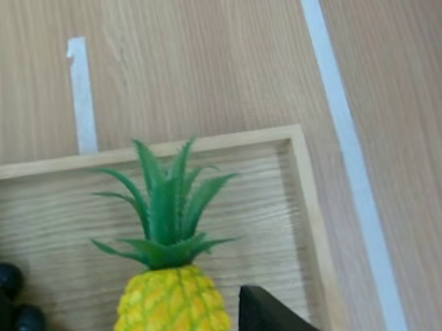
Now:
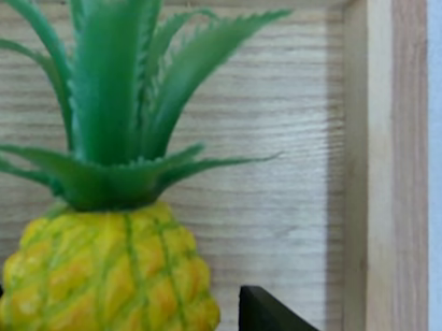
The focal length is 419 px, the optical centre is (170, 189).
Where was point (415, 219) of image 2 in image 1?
[360, 259]
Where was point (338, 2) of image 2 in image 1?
[279, 143]
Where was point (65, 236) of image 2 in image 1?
[150, 280]
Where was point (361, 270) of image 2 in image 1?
[322, 291]
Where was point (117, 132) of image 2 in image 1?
[171, 230]
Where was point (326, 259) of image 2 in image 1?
[304, 290]
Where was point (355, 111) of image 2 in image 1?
[300, 200]
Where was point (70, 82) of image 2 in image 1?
[147, 210]
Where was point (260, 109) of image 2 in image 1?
[247, 207]
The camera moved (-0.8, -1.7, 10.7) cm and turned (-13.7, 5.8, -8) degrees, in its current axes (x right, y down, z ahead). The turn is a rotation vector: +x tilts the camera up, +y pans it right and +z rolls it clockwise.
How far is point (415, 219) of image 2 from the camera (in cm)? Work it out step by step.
In image 1: (360, 259)
Lens distortion: small
With the camera's turn undone = (360, 259) rotated by (13.7, -5.8, 8) degrees = (304, 179)
Parallax in x = 304 - 415 = -111 px
Pixels from centre = 304 - 170 = 134 px
Depth = (focal length · move right - pixels from centre · move ahead) / parallax = (419 · (-0.8) - 134 · 10.7) / (-111) = (-335.2 - 1433.8) / (-111) = -1769 / (-111) = 15.9 cm
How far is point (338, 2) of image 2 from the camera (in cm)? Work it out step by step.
In image 1: (279, 143)
Lens distortion: small
With the camera's turn undone = (279, 143) rotated by (13.7, -5.8, 8) degrees = (252, 53)
Parallax in x = 252 - 338 = -86 px
Pixels from centre = 252 - 170 = 82 px
Depth = (focal length · move right - pixels from centre · move ahead) / parallax = (419 · (-0.8) - 82 · 10.7) / (-86) = (-335.2 - 877.4) / (-86) = -1212.6 / (-86) = 14.1 cm
